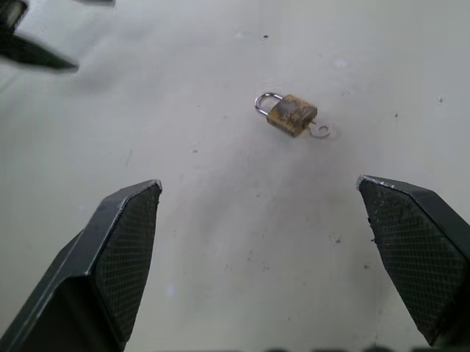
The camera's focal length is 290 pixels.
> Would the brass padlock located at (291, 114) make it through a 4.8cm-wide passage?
yes
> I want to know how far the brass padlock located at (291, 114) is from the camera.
6.1in.
